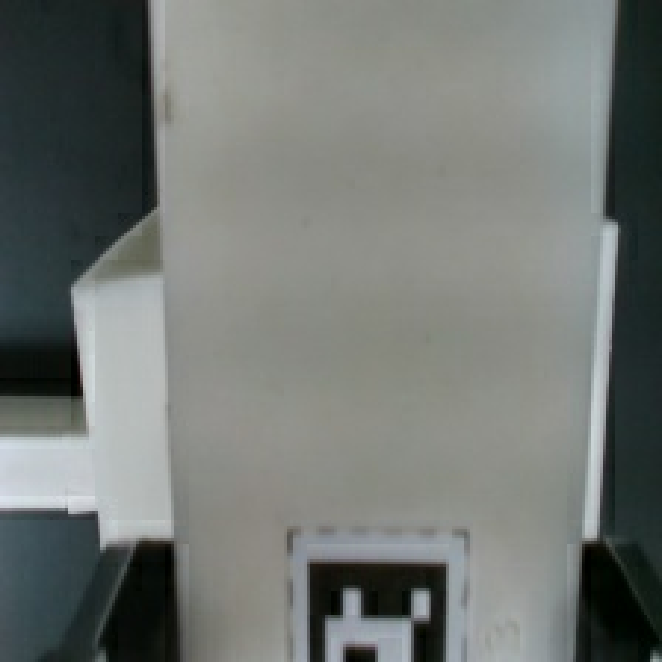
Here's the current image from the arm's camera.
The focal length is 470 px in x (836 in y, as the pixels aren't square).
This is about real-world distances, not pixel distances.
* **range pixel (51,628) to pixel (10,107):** 15.5 cm.
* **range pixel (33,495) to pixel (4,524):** 4.1 cm.
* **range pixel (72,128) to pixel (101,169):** 1.6 cm.
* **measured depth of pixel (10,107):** 21.6 cm.
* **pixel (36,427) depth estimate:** 22.3 cm.
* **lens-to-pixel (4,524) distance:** 24.5 cm.
